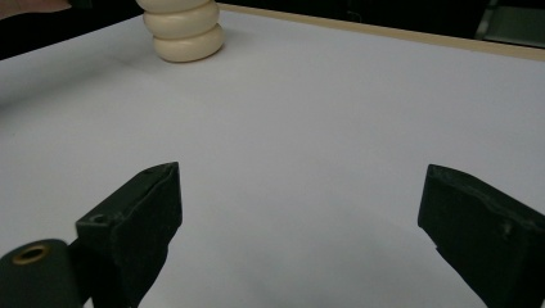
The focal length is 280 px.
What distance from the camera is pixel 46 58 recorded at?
446 mm

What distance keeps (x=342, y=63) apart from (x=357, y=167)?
7.10 inches

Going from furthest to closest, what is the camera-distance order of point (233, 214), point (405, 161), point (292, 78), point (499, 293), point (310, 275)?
1. point (292, 78)
2. point (405, 161)
3. point (233, 214)
4. point (310, 275)
5. point (499, 293)

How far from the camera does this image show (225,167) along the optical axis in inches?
8.93

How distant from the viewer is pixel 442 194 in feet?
0.262

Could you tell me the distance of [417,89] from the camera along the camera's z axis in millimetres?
287

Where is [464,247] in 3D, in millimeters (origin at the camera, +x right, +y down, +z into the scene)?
(52, 25, 74)

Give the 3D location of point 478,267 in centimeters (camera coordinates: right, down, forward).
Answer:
(5.3, 2.9, 7.0)

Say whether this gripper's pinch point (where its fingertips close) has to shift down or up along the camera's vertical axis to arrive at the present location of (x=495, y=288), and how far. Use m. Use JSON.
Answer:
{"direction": "down", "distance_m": 0.024}

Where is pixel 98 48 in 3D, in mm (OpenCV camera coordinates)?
(-289, -179, 462)

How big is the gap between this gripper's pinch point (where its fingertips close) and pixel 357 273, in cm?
8.2

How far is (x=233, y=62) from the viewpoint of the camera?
0.373m

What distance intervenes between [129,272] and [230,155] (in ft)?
0.577

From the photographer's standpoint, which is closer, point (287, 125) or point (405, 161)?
point (405, 161)

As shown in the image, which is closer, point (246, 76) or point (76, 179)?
point (76, 179)

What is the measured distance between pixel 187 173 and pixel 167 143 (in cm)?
5.0

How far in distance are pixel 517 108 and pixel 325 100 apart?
0.560 ft

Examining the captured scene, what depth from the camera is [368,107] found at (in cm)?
27.2

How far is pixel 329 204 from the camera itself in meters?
0.191

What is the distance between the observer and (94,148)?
0.859 ft

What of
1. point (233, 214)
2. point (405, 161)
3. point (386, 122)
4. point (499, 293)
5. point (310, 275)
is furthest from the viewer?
point (386, 122)

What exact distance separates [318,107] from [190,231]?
0.169 m

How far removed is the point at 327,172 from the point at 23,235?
0.728ft

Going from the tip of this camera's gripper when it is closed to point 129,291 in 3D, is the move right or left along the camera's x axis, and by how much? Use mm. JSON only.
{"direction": "left", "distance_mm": 41}

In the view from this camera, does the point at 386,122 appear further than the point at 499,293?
Yes

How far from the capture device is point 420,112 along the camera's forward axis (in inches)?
10.13

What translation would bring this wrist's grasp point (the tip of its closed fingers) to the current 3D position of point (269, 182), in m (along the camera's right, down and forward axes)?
(-0.011, 0.013, 0.098)
